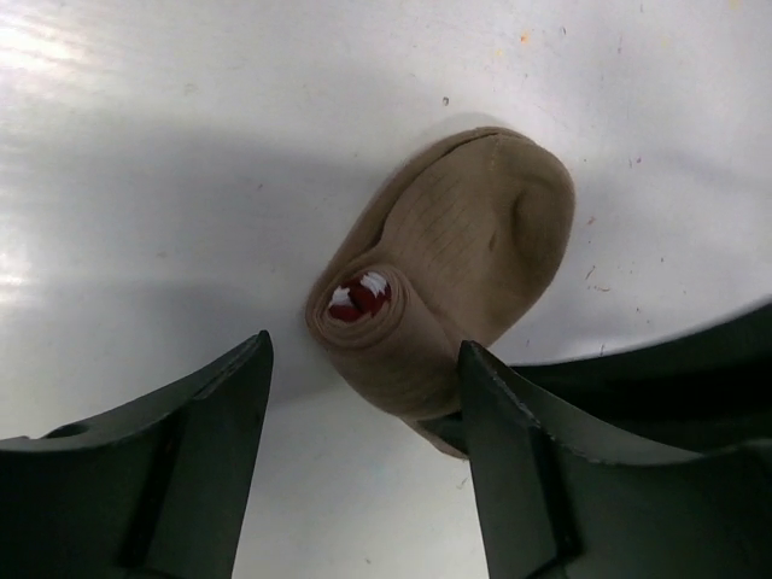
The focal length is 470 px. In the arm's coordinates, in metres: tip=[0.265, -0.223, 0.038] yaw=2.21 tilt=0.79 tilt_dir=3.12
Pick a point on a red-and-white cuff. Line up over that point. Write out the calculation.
Red-and-white cuff: at (358, 296)
Where the gripper would land: (365, 348)
Gap right in the image: about 0.002 m
Gap up in the image: about 0.015 m
Image right, in the arm's axes = (cos(yaw), sin(yaw)) = (cos(2.21), sin(2.21)) = (-0.597, 0.803)
Image up, in the arm's axes = (-sin(yaw), cos(yaw)) = (-0.803, -0.597)
Move = gap right * image right + gap up * image up = 0.002 * (-0.597, 0.803) + 0.015 * (-0.803, -0.597) = (-0.013, -0.007) m
New position = tip + move = (0.265, -0.223) + (-0.013, -0.007) = (0.252, -0.230) m
Length of the move = sqrt((-0.013)^2 + (-0.007)^2) = 0.015 m
Lined up to begin with (within 0.02 m)? 0.015 < 0.02, so yes
